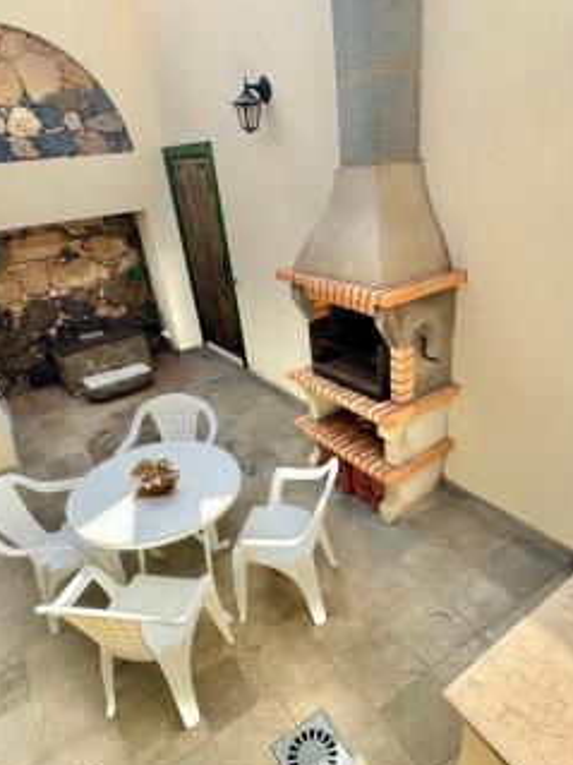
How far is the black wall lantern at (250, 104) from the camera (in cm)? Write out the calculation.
Edges: (264, 75), (243, 130)
Real size ≈ 39.5 cm
Size in the image = sqrt((264 - 243)^2 + (130 - 75)^2) = 59 px
Focal length ≈ 470 px
Depth = focal length * real size / size in the image = 470 * 39.5 / 59 = 314.7 cm
